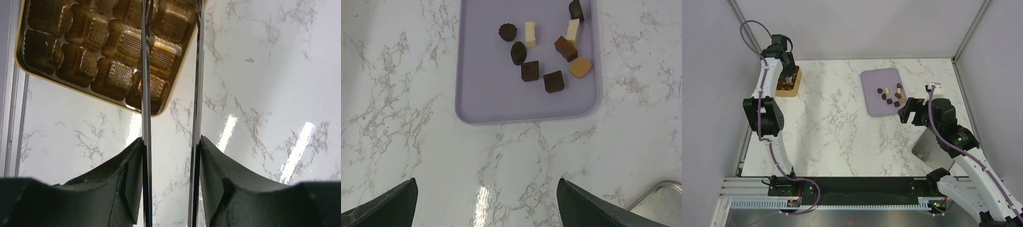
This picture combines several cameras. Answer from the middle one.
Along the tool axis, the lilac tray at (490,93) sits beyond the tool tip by 25.9 centimetres.
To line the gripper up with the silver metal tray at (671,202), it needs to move 22.6 centimetres to the right.
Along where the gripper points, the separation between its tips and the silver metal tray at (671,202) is 6.8 centimetres.
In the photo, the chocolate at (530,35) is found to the right of the gripper.
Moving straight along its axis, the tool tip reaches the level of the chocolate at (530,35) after 31.0 centimetres.
